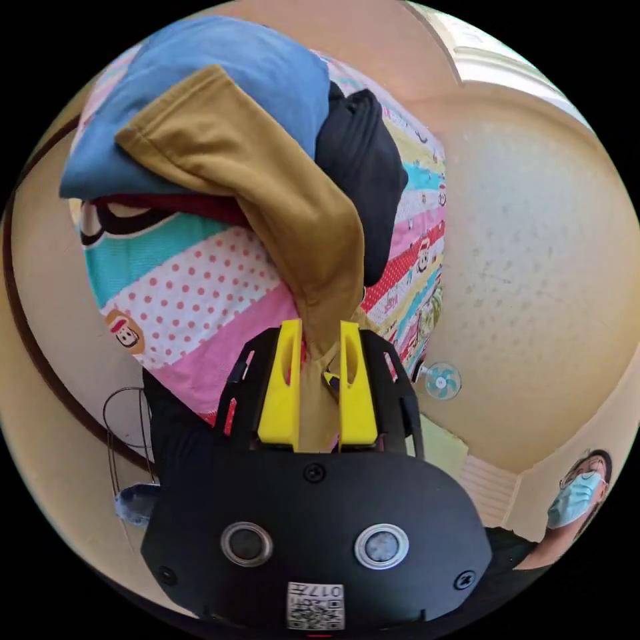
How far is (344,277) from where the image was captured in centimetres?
28.8

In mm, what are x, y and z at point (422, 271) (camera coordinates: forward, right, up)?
(947, 555, 306)

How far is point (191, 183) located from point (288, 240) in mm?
121

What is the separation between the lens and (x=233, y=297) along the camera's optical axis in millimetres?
251

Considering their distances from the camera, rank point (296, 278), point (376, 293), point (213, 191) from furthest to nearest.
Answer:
point (376, 293) > point (296, 278) > point (213, 191)

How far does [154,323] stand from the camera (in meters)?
0.176

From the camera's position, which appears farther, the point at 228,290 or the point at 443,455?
the point at 443,455

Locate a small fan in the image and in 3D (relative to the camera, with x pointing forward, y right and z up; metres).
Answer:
(443,381), at (1.551, 1.149, -0.533)

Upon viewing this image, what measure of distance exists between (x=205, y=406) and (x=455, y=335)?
6.396ft

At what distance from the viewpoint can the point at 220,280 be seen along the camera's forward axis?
0.745 ft

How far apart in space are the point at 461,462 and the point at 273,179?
3.337m

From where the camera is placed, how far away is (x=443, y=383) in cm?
154.6

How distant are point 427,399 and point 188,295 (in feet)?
9.043

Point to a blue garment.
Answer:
(250,57)

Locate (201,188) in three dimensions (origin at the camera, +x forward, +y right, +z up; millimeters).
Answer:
(123, -114, 128)

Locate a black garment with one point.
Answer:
(363, 167)

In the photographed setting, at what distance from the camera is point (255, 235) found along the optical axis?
0.811 ft

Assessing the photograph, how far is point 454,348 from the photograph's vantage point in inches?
63.63

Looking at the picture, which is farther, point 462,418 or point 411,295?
point 462,418

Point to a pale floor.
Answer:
[533,267]

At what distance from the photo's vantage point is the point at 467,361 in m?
1.569

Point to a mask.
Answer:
(577, 497)
